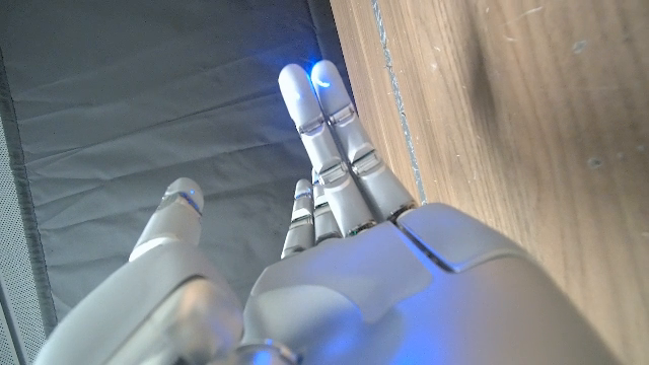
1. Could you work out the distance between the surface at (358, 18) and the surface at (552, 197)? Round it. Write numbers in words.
Thirty-five centimetres
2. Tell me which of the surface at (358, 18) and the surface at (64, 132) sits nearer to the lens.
The surface at (358, 18)
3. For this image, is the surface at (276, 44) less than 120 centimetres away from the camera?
Yes
